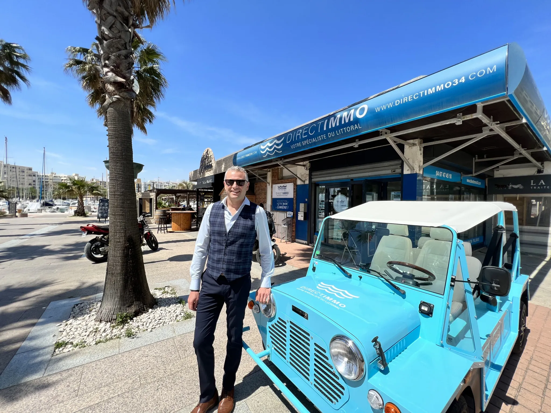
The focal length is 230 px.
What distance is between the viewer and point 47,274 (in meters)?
5.70

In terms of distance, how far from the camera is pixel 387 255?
2309mm

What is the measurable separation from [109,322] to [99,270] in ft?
11.9

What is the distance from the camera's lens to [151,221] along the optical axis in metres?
20.4

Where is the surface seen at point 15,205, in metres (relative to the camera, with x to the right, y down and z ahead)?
(-26.47, -0.07, 23.75)

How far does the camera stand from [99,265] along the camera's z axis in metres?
6.66

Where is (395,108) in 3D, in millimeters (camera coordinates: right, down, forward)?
(1952, -1605, 3812)

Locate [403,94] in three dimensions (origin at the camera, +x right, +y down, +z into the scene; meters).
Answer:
(2.05, -1.80, 3.74)

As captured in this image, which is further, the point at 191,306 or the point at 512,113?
the point at 512,113

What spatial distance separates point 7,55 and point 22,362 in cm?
1774

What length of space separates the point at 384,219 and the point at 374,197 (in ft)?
17.6

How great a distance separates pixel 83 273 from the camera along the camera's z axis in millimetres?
5863

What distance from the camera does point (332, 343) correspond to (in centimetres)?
153

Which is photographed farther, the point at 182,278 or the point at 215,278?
the point at 182,278

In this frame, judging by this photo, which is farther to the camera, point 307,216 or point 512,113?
point 307,216

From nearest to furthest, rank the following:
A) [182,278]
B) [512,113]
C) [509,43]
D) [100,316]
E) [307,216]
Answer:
[509,43] → [100,316] → [512,113] → [182,278] → [307,216]

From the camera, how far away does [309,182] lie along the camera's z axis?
9.43 meters

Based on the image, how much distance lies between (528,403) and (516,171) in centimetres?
1044

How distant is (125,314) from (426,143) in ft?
23.4

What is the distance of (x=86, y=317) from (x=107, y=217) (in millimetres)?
21363

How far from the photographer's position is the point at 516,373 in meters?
2.60

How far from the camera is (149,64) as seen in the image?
9.78m

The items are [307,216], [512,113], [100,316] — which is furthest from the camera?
[307,216]
